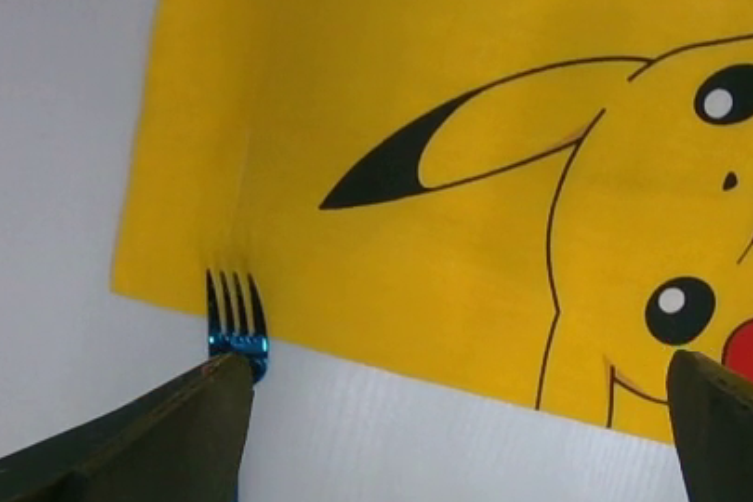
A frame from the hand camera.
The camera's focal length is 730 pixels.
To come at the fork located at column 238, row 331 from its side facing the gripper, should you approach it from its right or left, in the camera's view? right
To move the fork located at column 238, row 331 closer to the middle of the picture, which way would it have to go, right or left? right
